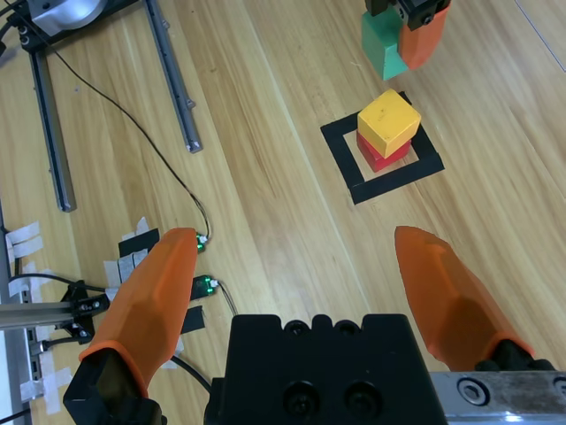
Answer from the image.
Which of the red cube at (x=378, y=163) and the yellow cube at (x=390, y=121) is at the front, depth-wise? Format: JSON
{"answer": "yellow cube"}
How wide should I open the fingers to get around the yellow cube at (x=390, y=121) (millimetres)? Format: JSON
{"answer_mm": 49}
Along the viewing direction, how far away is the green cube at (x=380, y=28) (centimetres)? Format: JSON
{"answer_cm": 25.4}
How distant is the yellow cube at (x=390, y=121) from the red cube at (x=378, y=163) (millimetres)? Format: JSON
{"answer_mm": 58}
